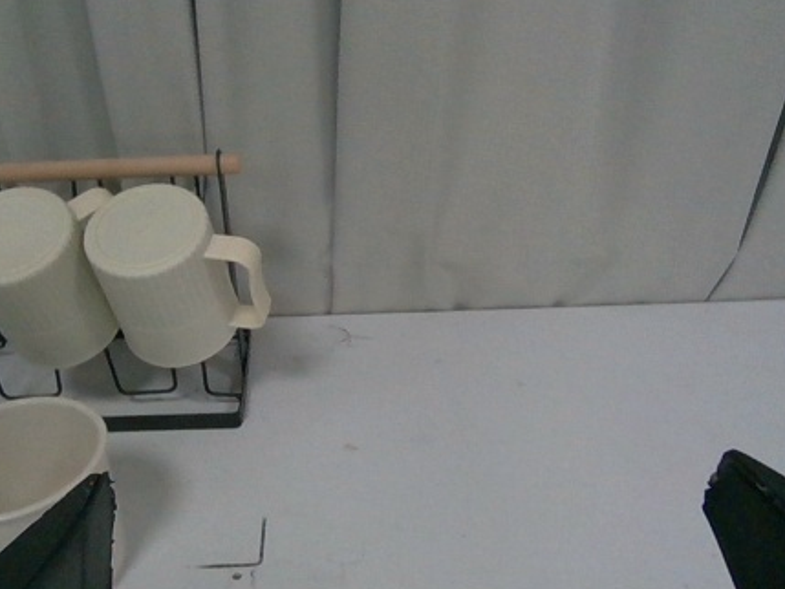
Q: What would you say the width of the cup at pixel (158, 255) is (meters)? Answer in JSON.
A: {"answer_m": 0.09}
